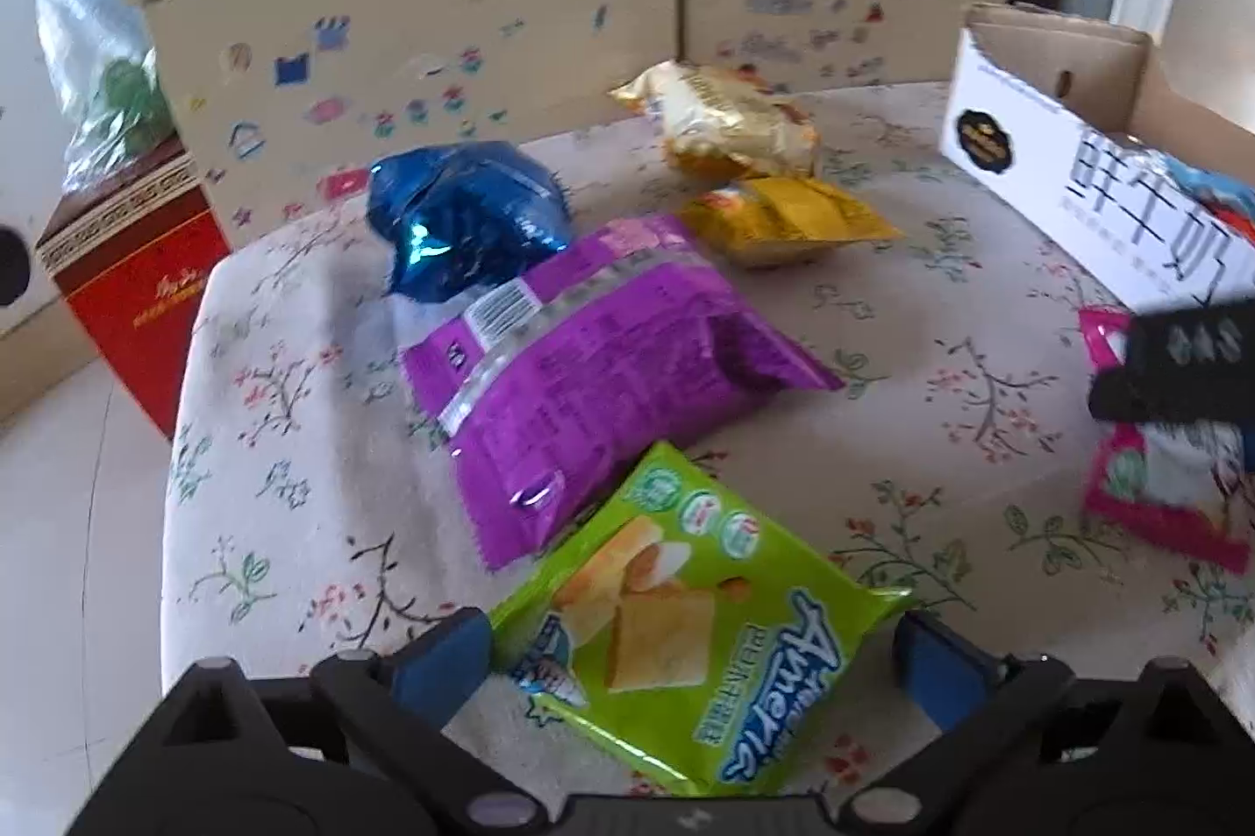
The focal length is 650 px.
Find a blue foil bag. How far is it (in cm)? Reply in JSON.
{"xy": [465, 216], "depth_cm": 19.2}
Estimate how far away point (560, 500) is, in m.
0.161
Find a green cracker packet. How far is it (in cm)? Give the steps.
Pixel: (702, 647)
Endpoints: (603, 747), (760, 515)
Size in the image = sqrt((760 - 603)**2 + (747 - 515)**2) = 280 px
True size ~ 6.2 cm
Distance from the camera = focal length * true size / size in the image = 650 * 6.2 / 280 = 14.4 cm
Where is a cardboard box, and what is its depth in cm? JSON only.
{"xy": [1053, 164], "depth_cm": 23.6}
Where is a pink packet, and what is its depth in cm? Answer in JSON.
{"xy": [1158, 480], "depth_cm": 16.2}
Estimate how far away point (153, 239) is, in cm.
36.4
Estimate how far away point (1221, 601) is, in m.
0.152
